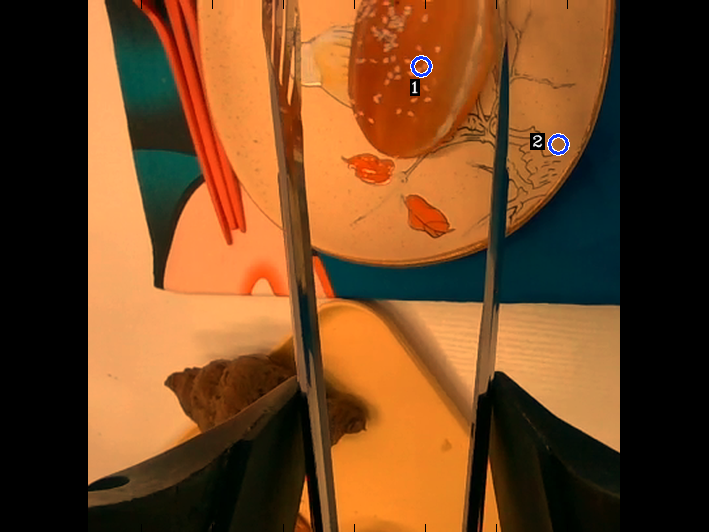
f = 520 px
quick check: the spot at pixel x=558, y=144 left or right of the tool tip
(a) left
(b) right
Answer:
(b) right
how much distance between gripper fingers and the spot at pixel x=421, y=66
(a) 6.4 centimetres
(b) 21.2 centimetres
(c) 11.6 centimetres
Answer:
(c) 11.6 centimetres
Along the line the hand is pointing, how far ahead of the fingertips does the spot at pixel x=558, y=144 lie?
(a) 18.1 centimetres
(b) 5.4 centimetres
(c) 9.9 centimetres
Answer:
(c) 9.9 centimetres
